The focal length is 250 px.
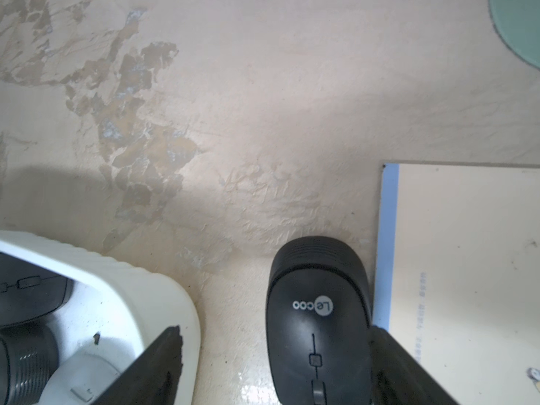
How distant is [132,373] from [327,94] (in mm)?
171

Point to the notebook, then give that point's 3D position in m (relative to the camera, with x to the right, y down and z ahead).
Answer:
(498, 253), at (0.122, 0.025, 0.129)

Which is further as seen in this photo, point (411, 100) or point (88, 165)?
point (88, 165)

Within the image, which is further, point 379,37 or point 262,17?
point 262,17

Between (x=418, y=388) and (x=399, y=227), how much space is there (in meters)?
0.094

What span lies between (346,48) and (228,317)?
19.3 cm

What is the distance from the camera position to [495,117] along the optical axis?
0.139m

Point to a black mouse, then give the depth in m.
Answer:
[319, 328], 0.127 m

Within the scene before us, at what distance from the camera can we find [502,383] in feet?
0.404

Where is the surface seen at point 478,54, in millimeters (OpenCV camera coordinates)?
(125, -83, 145)

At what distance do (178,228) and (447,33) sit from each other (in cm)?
22.0

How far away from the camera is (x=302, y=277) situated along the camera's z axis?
5.22 inches

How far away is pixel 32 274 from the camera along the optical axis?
0.669 feet

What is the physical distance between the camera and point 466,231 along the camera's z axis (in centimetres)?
13.4

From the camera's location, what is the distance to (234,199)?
18.3 cm

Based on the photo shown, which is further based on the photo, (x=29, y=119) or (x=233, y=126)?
(x=29, y=119)

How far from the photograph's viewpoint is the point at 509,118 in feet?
0.451

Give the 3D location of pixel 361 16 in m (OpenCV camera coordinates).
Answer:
(0.063, -0.119, 0.169)

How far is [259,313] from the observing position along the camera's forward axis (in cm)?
16.9
